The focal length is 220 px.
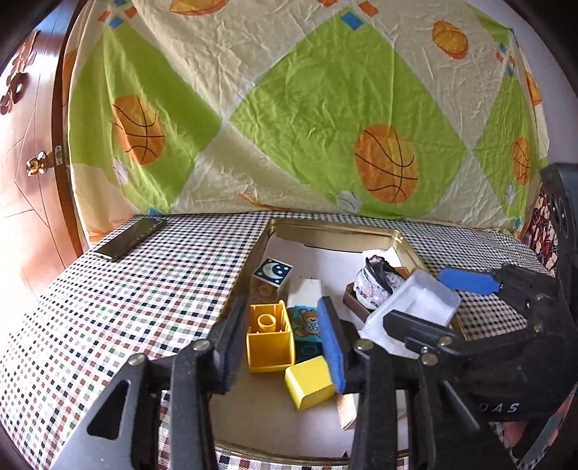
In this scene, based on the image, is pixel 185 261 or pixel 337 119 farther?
pixel 337 119

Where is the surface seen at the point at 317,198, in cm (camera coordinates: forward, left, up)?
(44.8, -7.2, 10.1)

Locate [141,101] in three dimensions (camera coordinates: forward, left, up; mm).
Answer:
(305, 286, 294)

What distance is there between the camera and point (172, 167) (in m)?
0.39

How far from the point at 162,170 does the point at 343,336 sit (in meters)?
0.45

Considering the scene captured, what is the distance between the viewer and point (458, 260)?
323 millimetres

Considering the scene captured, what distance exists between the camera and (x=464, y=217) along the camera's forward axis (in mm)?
436

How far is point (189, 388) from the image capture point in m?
0.05

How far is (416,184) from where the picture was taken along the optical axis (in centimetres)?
39.8

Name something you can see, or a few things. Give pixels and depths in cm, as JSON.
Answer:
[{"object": "yellow hollow brick", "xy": [269, 340], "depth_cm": 13.9}, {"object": "yellow cube", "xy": [310, 381], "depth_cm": 11.8}]

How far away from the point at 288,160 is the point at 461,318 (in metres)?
0.39

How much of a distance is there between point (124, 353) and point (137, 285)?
10.8 cm

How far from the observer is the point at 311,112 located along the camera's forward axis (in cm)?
33.9

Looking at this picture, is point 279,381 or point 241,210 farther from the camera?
point 241,210

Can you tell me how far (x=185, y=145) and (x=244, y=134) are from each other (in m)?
0.12

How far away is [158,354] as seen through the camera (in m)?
0.16

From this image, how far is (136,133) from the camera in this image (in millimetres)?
333

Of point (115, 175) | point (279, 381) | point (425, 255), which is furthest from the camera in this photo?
point (115, 175)
